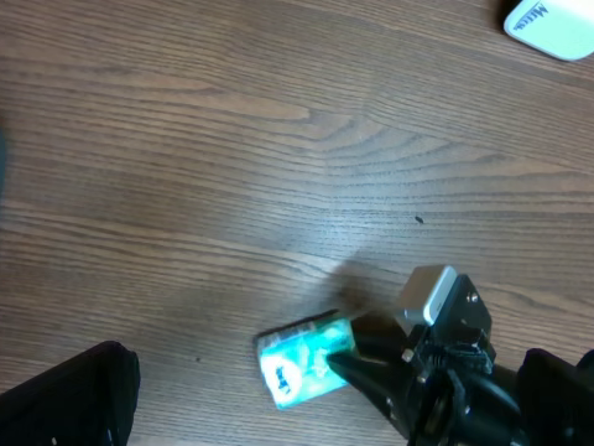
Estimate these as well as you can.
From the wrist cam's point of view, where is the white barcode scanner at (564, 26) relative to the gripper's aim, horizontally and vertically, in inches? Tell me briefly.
I'd say 8.2 inches right and 2.9 inches up.

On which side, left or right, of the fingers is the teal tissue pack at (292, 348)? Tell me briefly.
left

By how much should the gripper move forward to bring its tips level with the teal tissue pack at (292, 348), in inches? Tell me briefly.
The teal tissue pack at (292, 348) is 6.4 inches ahead.

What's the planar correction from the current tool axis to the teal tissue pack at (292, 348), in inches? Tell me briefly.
It's 0.9 inches left and 5.8 inches down.

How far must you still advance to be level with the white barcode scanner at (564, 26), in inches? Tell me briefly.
The white barcode scanner at (564, 26): 12.3 inches.

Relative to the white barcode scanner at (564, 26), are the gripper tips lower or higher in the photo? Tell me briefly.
In the photo, the gripper tips appear lower than the white barcode scanner at (564, 26).

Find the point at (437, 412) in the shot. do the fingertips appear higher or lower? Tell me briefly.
In the shot, the fingertips appear higher than the point at (437, 412).

